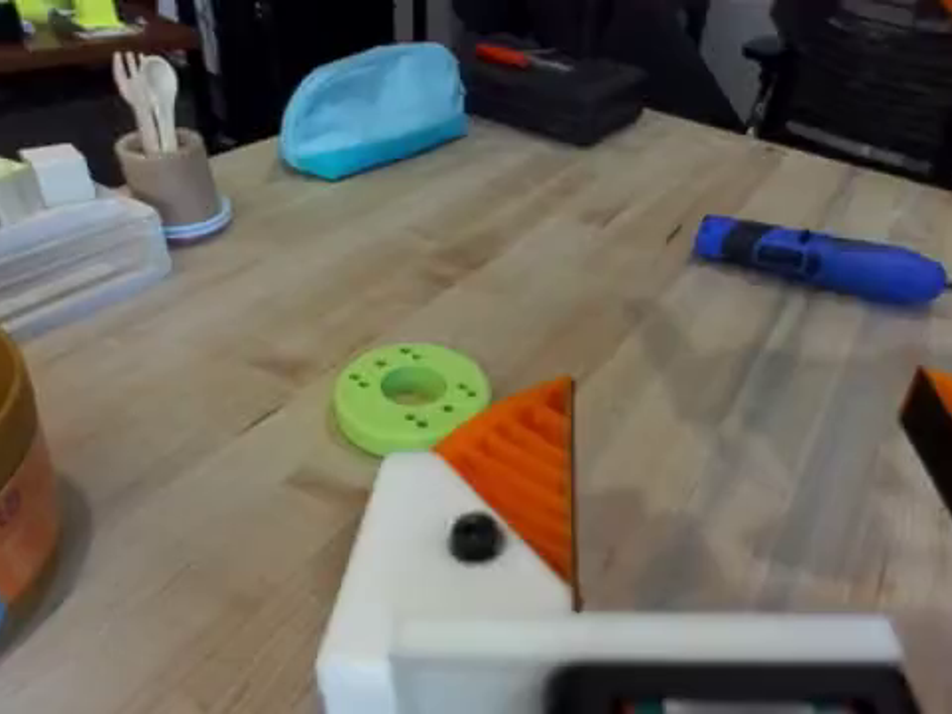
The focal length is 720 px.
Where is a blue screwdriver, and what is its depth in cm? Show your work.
Pixel: (818, 258)
Edge pixels: (823, 288), (833, 234)
Size in pixels = sqrt((833 - 823)^2 + (288 - 234)^2) = 55 px
Physical size: about 4.5 cm
Depth = focal length * physical size / size in pixels = 720 * 4.5 / 55 = 58.9 cm
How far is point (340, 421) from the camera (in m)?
0.40
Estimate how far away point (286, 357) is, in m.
0.46
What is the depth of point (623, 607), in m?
0.34
